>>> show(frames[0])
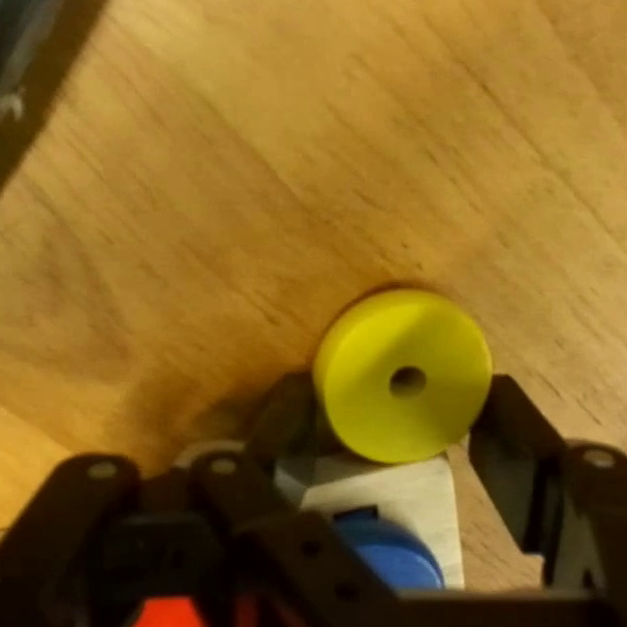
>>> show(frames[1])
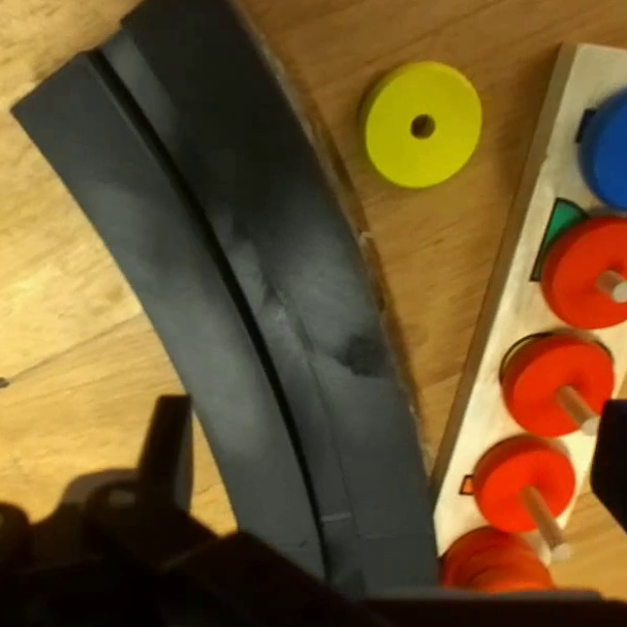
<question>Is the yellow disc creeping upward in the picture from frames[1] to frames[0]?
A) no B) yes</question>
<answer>A</answer>
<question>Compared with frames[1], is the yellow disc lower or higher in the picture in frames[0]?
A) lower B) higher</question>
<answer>A</answer>
